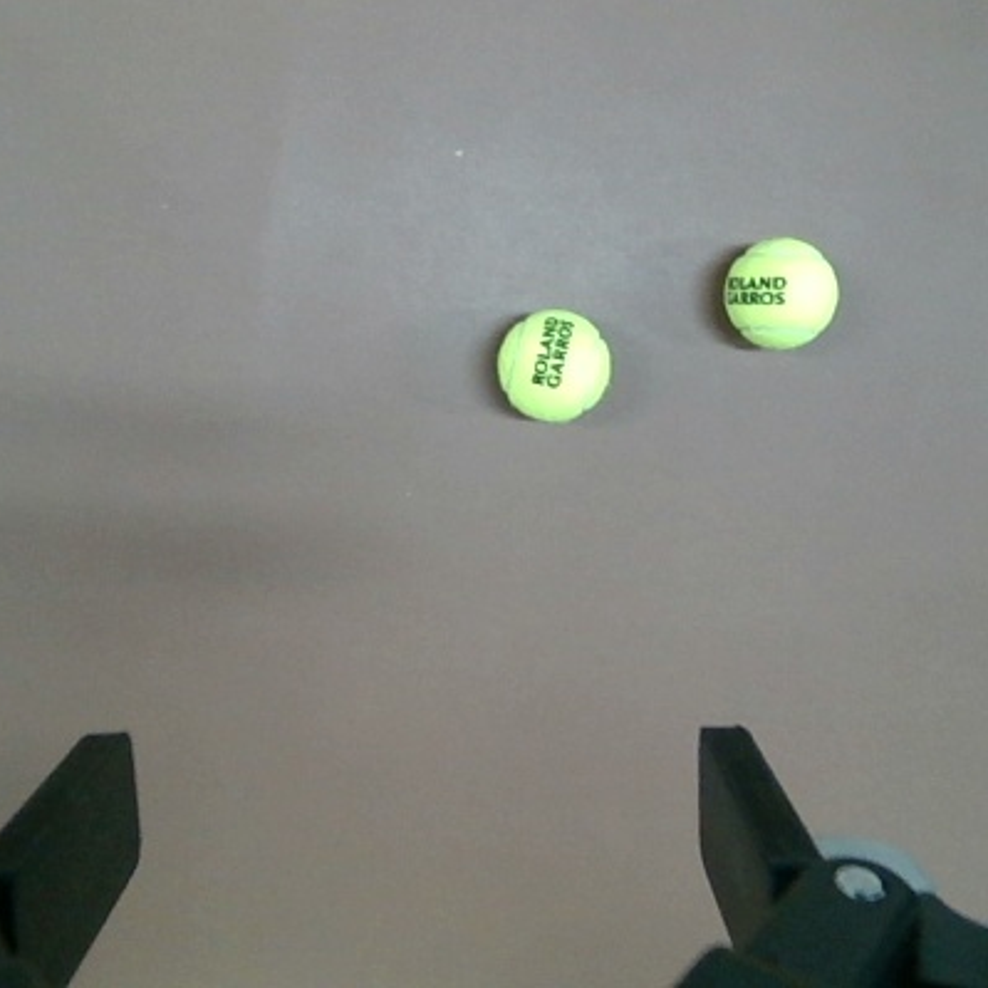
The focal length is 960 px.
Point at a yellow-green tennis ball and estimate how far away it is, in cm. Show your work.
Location: (555, 367)
Endpoints: (498, 366), (610, 366)
Span in the image = 610 − 498 = 112 px
Actual span ≈ 6.6 cm
Depth = focal length × actual span ÷ span in the image = 960 × 6.6 ÷ 112 = 56.6 cm
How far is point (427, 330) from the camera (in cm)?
60.9
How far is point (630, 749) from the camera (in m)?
0.65
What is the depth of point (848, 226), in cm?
63.6
